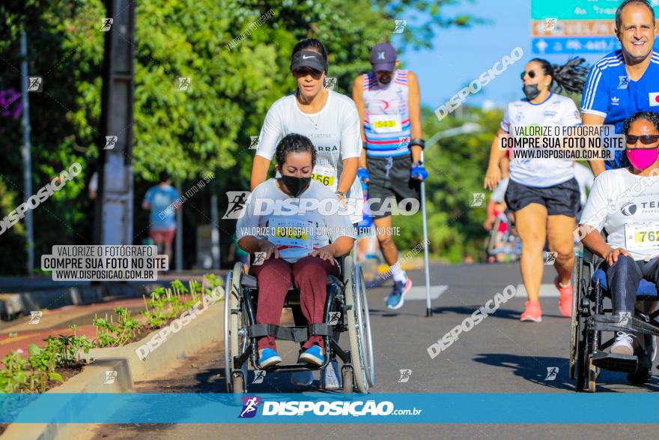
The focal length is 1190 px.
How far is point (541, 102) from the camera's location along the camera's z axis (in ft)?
35.4

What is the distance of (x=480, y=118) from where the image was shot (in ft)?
242

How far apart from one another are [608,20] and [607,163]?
53.3 feet

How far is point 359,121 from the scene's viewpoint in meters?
7.79

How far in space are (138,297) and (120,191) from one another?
1.50m

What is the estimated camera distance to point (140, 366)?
7.78 metres

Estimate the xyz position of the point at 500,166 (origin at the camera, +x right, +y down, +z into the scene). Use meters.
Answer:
(1.68, -0.53, 11.68)

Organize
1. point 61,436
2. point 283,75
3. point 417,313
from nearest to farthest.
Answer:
point 61,436, point 417,313, point 283,75

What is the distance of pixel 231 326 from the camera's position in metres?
6.44

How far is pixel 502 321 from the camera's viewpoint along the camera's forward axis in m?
10.9

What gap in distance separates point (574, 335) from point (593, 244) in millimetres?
528

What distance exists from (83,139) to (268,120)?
56.5 ft

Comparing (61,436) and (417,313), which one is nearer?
(61,436)

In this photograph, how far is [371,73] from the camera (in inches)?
439

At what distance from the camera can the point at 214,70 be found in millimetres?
24594

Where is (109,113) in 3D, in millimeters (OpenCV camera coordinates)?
(-2773, -1342, 15016)

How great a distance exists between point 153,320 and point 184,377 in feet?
4.23

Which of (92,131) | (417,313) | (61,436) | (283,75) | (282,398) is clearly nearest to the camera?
(61,436)

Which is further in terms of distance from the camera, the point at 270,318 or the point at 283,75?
the point at 283,75

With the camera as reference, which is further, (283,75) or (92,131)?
(283,75)

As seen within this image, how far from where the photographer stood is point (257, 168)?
7.48 meters

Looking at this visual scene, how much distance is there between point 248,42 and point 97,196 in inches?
449

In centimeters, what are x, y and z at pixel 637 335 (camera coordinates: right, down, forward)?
(176, 66, 678)
